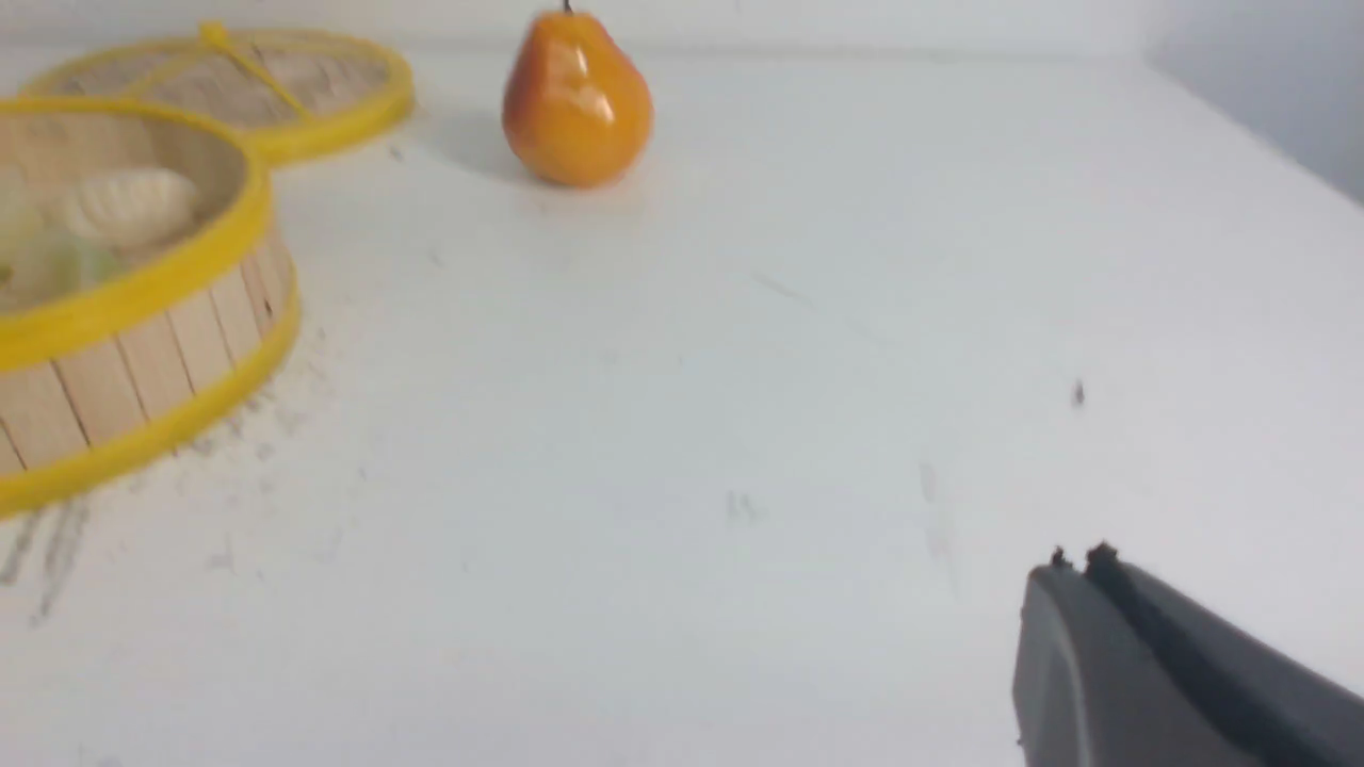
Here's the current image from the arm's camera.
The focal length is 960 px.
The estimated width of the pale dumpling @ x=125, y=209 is 31 mm.
